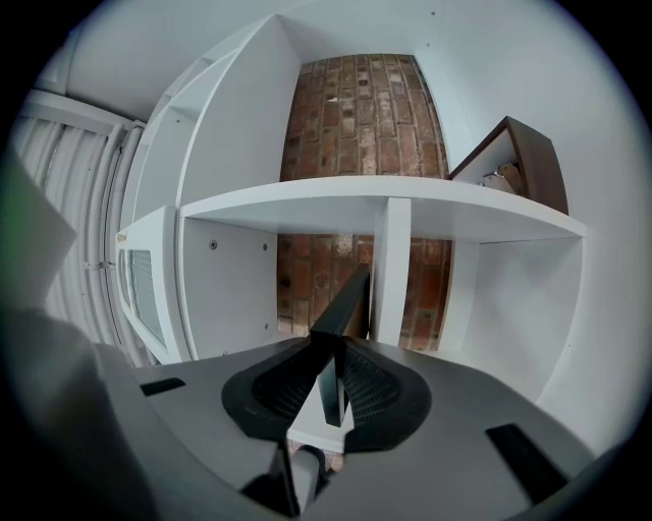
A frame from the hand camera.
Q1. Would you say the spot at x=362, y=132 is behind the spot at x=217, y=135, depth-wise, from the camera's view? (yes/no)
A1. Yes.

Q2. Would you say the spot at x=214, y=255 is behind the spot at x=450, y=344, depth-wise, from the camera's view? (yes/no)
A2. No.

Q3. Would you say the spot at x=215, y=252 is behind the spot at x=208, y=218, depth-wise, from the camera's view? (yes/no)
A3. Yes.

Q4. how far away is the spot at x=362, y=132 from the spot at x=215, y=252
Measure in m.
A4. That's roughly 0.487 m.

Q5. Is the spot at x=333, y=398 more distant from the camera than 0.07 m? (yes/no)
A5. Yes.

